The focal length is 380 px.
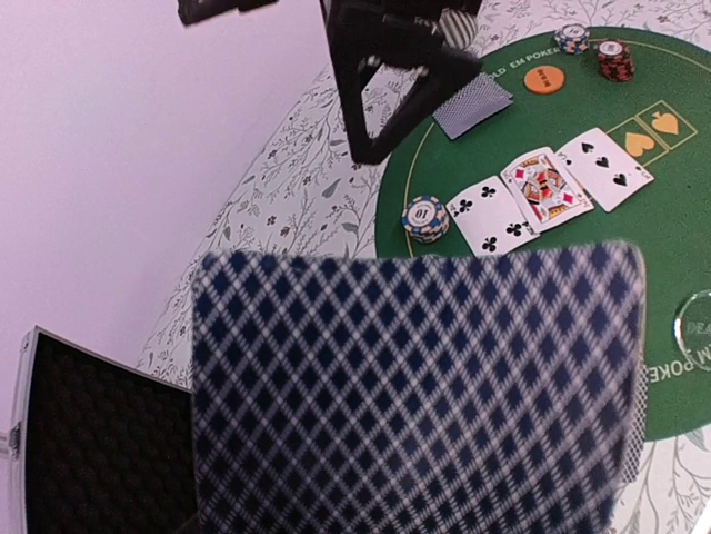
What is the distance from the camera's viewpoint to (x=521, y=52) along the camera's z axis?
0.406 metres

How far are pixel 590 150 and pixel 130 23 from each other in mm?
595

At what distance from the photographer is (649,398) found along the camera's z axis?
7.92 inches

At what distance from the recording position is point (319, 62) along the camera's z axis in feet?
2.115

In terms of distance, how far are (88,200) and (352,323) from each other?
55.6cm

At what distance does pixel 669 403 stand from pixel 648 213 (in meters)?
0.157

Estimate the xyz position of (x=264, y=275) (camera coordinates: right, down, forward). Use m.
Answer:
(-0.012, 0.002, 0.050)

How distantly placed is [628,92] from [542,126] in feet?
0.365

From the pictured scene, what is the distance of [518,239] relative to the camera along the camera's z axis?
12.18 inches

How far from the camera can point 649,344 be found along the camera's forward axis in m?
0.217

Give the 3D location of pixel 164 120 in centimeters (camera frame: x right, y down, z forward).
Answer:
(-28.0, -21.0, 49.1)

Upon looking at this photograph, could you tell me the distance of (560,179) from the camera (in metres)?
0.309

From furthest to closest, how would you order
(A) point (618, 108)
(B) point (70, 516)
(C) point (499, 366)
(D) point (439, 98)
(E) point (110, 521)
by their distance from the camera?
1. (A) point (618, 108)
2. (E) point (110, 521)
3. (B) point (70, 516)
4. (D) point (439, 98)
5. (C) point (499, 366)

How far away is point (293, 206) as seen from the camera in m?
0.502

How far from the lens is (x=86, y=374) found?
27.7cm

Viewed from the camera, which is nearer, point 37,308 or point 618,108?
point 618,108

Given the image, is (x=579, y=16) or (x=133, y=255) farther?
(x=133, y=255)

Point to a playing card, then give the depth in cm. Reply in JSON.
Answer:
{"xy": [411, 389], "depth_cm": 4.8}
